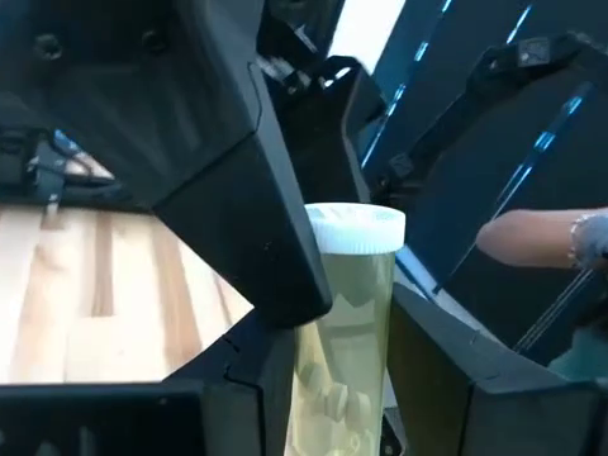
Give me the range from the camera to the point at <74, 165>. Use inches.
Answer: Somewhere near 25.1 inches.
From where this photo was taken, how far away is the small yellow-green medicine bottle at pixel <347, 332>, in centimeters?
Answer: About 8.8 centimeters.
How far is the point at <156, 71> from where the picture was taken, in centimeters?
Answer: That's 8.0 centimeters.
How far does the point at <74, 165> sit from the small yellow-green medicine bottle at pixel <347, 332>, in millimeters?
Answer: About 673 millimeters.
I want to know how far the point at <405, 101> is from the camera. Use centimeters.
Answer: Its depth is about 290.1 centimeters.
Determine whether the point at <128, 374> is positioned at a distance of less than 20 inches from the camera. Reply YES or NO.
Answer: YES
